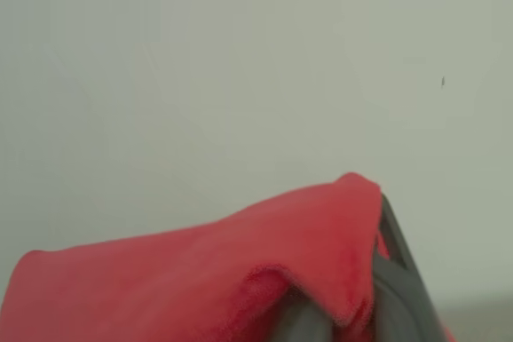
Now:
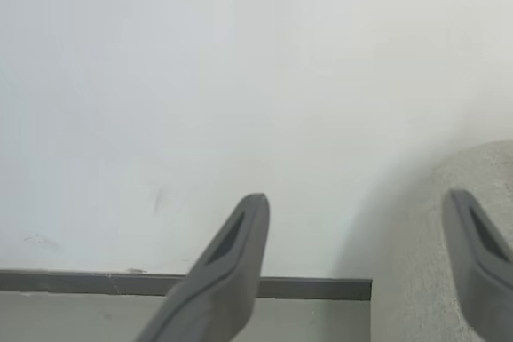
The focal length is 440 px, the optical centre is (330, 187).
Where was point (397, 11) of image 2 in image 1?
[12, 200]
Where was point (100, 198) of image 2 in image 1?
out of view
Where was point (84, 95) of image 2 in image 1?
out of view
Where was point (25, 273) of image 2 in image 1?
out of view
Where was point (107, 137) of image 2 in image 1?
out of view
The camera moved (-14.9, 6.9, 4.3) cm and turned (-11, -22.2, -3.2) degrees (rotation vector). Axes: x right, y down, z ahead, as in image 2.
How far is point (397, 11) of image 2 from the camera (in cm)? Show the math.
In image 1: (12, 200)
Lens distortion: small
With the camera's turn undone = (12, 200) rotated by (11, 22.2, 3.2) degrees = (223, 108)
Parallax in x = 223 - 397 = -174 px
Pixels from centre = 223 - 330 = -107 px
Depth = (focal length · move right - pixels from centre · move ahead) / parallax = (440 · (-14.9) - (-107) · 4.3) / (-174) = (-6556 - (-460.1)) / (-174) = -6095.9 / (-174) = 35.0 cm
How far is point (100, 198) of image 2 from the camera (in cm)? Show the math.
In image 1: out of view, so can't triangulate
Depth by eye ≈ 50.2 cm
